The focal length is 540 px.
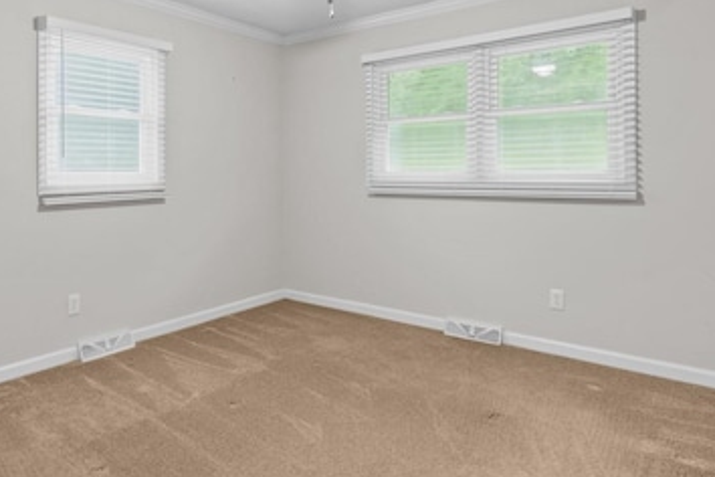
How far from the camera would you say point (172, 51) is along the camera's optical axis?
3740 mm

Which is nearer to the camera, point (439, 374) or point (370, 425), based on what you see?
point (370, 425)

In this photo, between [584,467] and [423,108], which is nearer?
[584,467]

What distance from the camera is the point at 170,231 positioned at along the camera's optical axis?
12.8ft

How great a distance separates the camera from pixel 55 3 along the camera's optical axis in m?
2.93

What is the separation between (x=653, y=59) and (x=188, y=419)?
3.28 metres

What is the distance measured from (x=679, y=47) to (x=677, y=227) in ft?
3.36

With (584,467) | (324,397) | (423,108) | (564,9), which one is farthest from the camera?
(423,108)

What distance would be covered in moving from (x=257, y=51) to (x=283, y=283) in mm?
2142

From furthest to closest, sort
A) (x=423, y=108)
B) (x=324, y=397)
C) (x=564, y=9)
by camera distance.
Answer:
(x=423, y=108) → (x=564, y=9) → (x=324, y=397)

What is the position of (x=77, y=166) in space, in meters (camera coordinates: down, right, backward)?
(-0.46, -1.81, -3.21)

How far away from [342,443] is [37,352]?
192 cm

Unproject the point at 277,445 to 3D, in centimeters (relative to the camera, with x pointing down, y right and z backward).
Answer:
(90, -38, -251)

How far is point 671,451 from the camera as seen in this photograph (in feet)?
8.90

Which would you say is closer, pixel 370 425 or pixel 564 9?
pixel 370 425

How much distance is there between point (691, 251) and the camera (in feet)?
11.4

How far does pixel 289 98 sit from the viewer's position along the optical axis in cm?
483

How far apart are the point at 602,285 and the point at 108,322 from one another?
3170mm

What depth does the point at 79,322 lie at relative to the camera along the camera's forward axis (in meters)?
3.30

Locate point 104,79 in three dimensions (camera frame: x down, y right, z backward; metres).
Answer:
(-1.06, -1.70, -3.30)

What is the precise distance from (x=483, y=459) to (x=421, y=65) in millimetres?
2782

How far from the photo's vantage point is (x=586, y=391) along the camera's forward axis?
3324mm

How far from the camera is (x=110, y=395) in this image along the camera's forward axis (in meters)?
2.85
